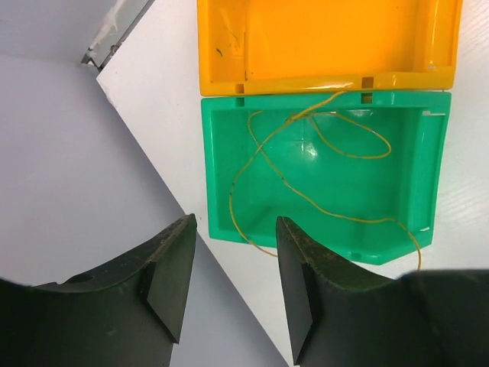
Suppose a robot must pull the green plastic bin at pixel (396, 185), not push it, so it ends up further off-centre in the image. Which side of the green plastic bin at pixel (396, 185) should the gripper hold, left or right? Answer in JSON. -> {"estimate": "right"}
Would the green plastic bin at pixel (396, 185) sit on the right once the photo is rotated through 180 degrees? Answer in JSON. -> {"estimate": "no"}
